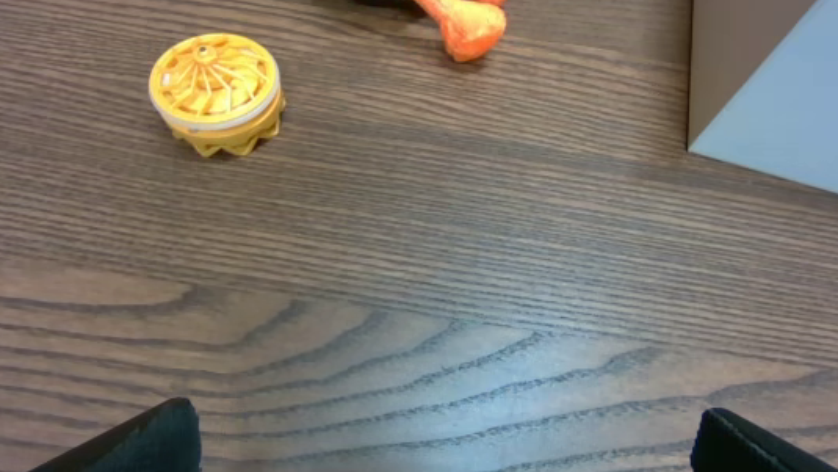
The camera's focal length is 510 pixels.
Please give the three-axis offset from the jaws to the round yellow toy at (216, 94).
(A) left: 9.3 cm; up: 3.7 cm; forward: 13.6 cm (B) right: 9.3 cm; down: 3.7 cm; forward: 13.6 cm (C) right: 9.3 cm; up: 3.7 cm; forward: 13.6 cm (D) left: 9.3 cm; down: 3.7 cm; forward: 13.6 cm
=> (A) left: 9.3 cm; up: 3.7 cm; forward: 13.6 cm
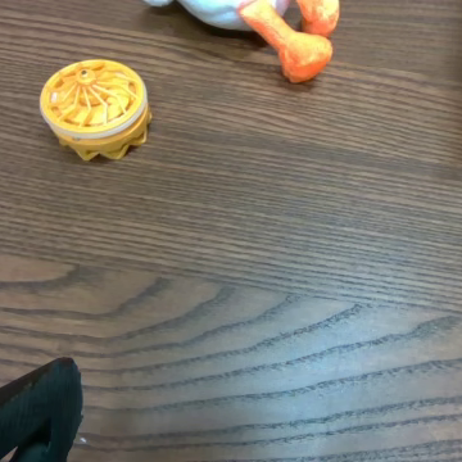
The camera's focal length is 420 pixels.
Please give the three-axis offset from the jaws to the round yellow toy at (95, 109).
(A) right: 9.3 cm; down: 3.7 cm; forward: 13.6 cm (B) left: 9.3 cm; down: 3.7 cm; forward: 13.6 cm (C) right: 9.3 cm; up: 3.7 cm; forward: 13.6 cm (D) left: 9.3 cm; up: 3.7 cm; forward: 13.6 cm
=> (D) left: 9.3 cm; up: 3.7 cm; forward: 13.6 cm
